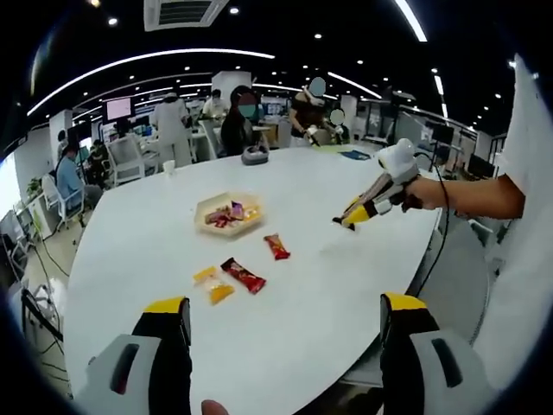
Input: Camera distance of the point at column 292, row 114 (meters)? Answer in a sentence.
Output: That's 1.51 m.
Input: Camera distance of the point at column 215, row 347 (meters)? Answer in a sentence.
Output: That's 0.21 m.
Input: Camera distance of the point at column 173, row 292 (meters)? Answer in a sentence.
Output: That's 0.29 m.
Input: Camera distance of the point at column 271, row 104 (meters)? Answer in a sentence.
Output: That's 4.92 m.
Input: Camera distance of the point at column 171, row 149 (meters)? Answer in a sentence.
Output: That's 1.95 m.
Input: Camera distance of the point at column 342, row 359 (meters)? Answer in a sentence.
Output: That's 0.20 m.
Input: how far away is the point at column 160, row 146 from the camera in this shot
[meters] Tell me briefly.
Output: Depth: 1.88 m.
